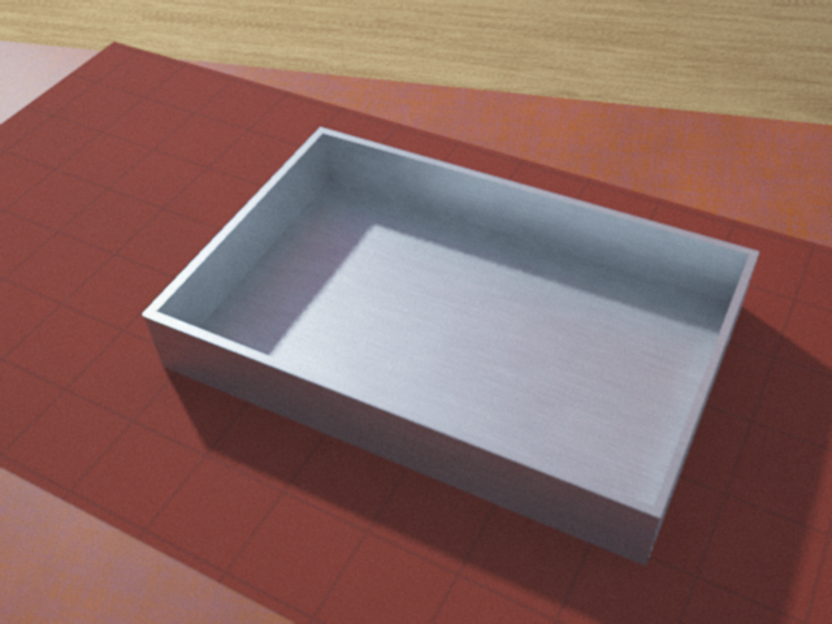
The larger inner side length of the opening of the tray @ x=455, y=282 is 17 cm.
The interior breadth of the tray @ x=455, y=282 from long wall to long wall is 11 cm.
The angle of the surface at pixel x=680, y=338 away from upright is 90°.
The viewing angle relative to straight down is 43°.
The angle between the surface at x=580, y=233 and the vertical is 0°.
